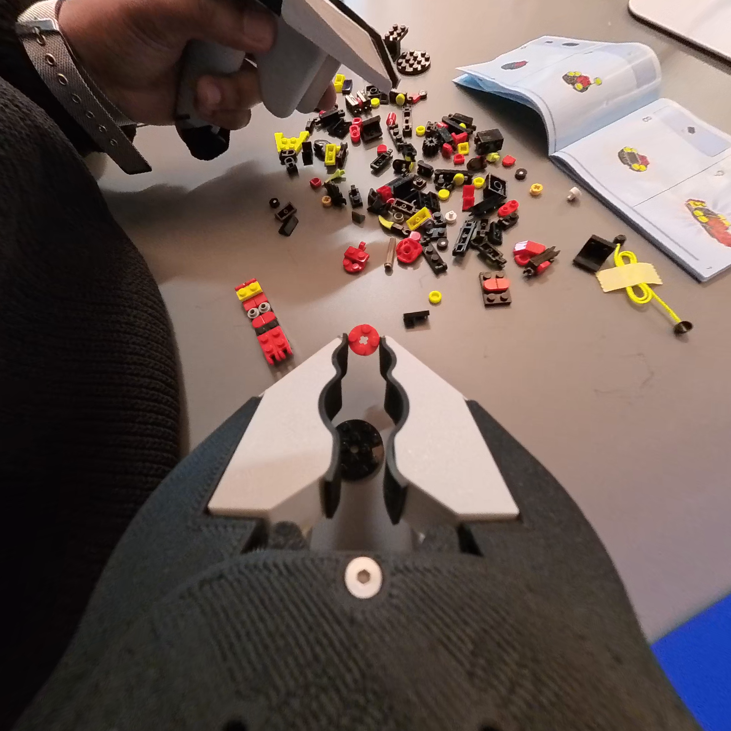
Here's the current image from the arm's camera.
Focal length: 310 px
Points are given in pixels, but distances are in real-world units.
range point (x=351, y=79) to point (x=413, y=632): 395 millimetres
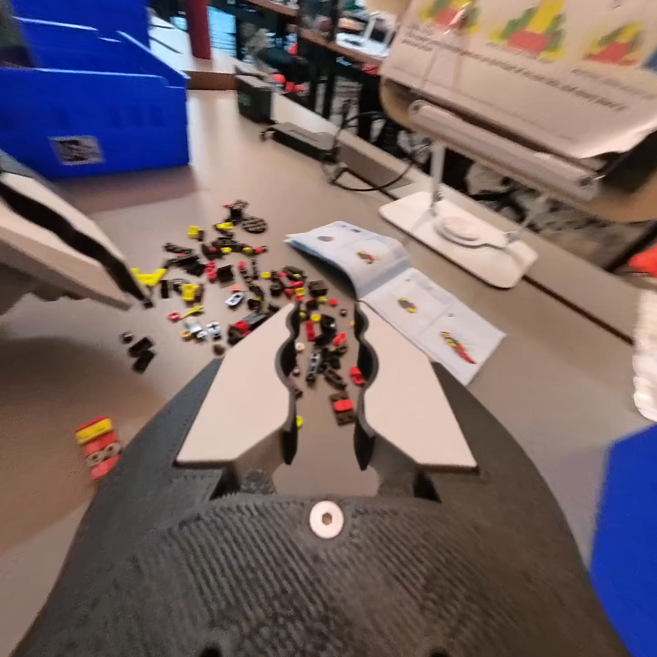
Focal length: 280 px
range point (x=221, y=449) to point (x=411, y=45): 449 millimetres
